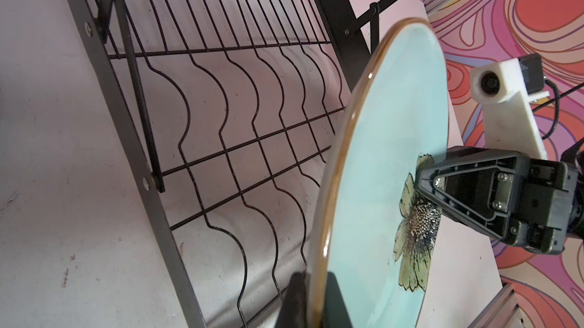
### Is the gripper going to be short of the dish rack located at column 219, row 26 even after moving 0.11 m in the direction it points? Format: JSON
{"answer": true}

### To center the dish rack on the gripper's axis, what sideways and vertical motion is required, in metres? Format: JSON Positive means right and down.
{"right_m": -0.090, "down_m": -0.066}

